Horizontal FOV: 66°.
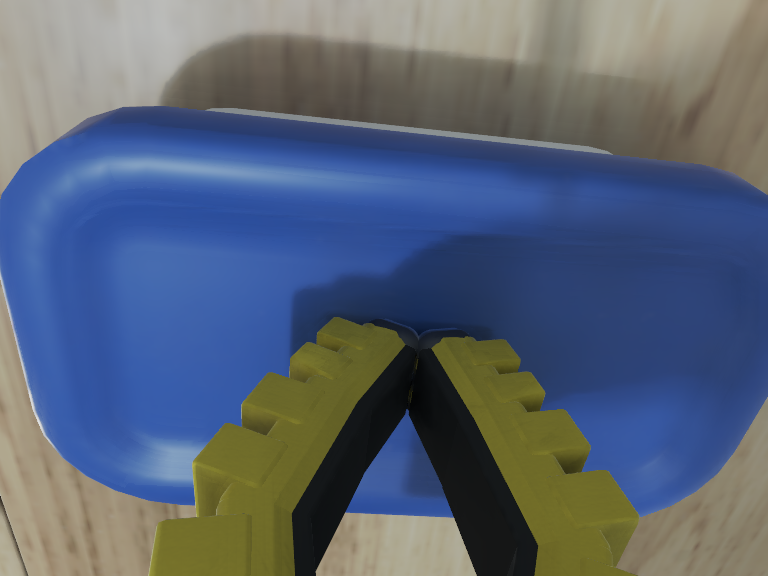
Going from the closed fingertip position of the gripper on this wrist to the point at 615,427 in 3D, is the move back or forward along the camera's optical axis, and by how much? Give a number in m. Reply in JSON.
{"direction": "forward", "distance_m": 0.027}

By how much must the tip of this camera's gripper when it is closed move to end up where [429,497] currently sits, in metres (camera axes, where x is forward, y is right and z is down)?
(0.032, 0.006, 0.030)

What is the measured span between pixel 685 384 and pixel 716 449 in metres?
0.02

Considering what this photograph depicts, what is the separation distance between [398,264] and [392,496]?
6.6cm

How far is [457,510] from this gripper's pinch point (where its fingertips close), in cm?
2.2

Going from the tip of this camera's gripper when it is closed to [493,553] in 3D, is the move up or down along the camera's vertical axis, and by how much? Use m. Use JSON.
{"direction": "down", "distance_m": 0.017}

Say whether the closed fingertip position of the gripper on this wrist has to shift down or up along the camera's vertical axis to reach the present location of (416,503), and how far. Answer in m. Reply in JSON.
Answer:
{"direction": "down", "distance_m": 0.032}

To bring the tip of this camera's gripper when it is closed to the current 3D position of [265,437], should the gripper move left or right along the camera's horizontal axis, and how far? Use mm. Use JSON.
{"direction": "left", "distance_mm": 24}

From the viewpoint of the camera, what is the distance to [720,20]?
0.521 ft

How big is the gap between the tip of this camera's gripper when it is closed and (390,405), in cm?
0.5

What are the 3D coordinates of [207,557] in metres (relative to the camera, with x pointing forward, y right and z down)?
(0.075, -0.022, 0.034)

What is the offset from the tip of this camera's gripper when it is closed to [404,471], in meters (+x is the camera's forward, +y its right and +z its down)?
(0.032, 0.000, 0.023)

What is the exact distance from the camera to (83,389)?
131 millimetres

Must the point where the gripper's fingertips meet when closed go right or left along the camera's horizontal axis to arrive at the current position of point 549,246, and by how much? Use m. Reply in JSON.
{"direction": "right", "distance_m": 0.028}

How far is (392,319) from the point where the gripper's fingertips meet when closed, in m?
0.02

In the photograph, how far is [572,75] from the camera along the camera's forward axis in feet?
0.54

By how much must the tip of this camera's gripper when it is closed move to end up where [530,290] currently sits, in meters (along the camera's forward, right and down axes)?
(0.005, 0.025, -0.023)

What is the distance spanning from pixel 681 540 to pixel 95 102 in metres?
0.30

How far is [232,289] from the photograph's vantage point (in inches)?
4.82

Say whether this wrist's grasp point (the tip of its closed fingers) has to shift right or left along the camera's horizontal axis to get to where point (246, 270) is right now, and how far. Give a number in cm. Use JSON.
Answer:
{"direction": "left", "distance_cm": 3.3}
